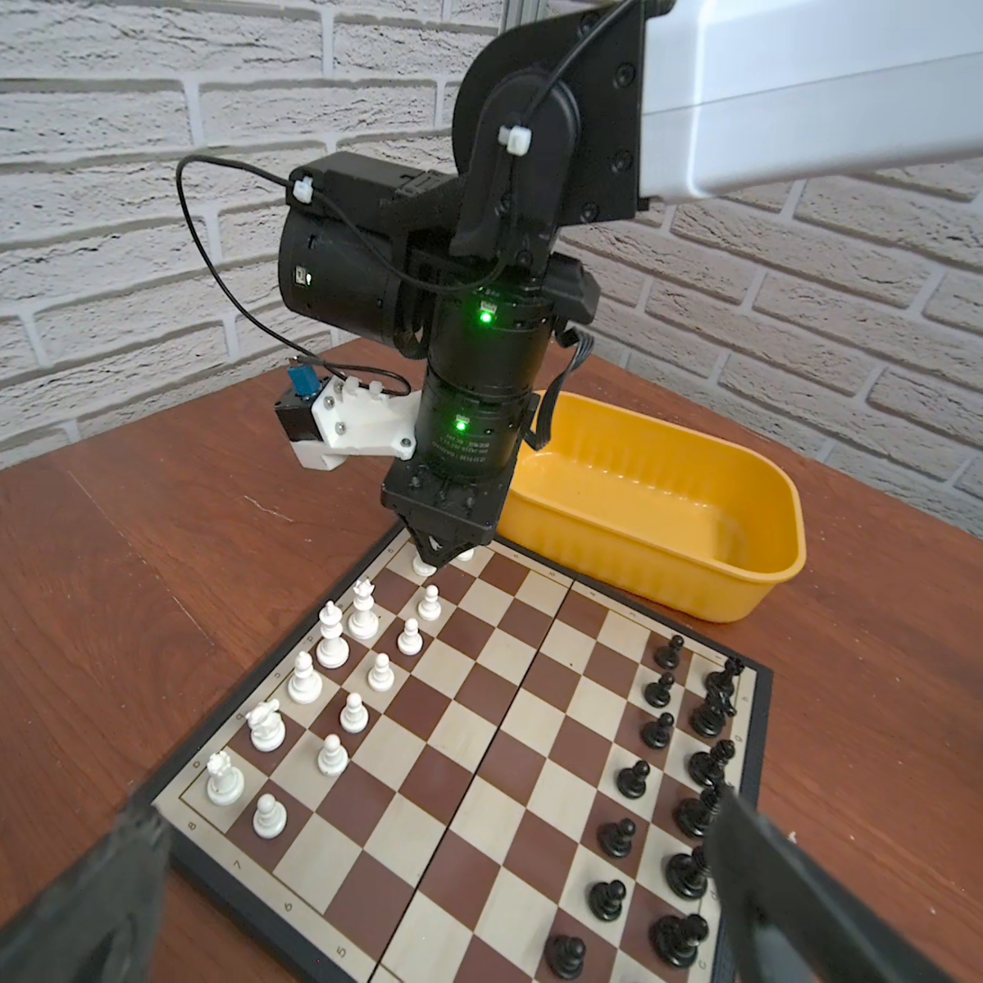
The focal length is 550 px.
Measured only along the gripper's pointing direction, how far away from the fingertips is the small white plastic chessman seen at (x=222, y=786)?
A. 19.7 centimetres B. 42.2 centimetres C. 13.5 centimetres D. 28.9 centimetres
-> C
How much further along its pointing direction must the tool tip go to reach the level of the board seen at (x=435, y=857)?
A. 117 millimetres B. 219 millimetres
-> A
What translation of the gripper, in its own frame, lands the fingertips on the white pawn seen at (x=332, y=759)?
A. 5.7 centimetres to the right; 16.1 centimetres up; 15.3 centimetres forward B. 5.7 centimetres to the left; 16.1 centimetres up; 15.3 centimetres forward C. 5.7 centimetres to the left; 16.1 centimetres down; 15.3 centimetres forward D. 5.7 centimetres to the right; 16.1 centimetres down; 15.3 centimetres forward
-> C
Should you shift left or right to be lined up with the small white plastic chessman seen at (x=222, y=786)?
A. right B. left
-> B
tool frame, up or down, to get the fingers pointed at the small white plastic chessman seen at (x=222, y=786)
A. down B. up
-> A
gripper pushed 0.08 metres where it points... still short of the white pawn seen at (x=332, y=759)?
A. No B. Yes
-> B
